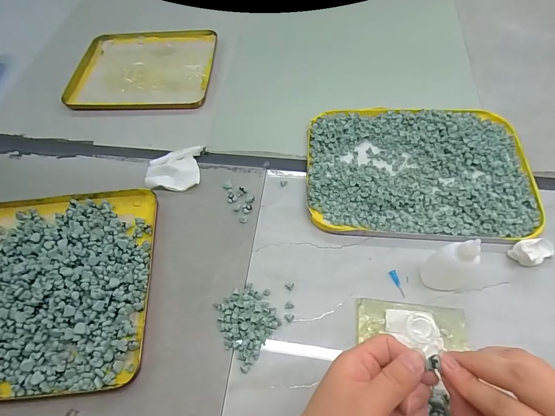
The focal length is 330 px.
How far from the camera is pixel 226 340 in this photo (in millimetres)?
348

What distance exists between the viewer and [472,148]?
0.45 metres

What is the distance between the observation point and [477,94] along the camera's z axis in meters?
0.53

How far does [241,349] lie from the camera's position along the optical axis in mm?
342

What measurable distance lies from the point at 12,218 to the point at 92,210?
4.43 inches

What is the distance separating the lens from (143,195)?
440mm

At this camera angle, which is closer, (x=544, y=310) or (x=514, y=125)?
(x=544, y=310)

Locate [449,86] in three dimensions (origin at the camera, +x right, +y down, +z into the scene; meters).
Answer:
(0.276, -0.195, 0.550)

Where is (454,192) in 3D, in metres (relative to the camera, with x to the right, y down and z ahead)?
(0.218, -0.019, 0.424)

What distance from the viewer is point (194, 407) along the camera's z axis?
1.052 ft

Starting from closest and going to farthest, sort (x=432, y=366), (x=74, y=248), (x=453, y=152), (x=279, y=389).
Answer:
1. (x=432, y=366)
2. (x=279, y=389)
3. (x=74, y=248)
4. (x=453, y=152)

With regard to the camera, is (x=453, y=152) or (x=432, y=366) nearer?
(x=432, y=366)

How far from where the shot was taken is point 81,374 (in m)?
0.33

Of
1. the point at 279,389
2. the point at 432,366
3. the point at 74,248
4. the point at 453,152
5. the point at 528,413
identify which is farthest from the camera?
the point at 453,152

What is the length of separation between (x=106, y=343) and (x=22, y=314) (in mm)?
102

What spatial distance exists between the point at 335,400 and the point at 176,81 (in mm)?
543

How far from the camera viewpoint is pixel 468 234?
39.0cm

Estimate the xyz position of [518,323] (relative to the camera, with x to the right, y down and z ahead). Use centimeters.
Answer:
(24.5, 11.8, 35.3)

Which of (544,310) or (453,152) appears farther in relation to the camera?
(453,152)

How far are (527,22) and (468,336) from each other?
585mm

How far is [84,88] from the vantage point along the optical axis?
566 mm

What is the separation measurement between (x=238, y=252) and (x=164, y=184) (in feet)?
0.48

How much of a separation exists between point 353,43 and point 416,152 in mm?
254
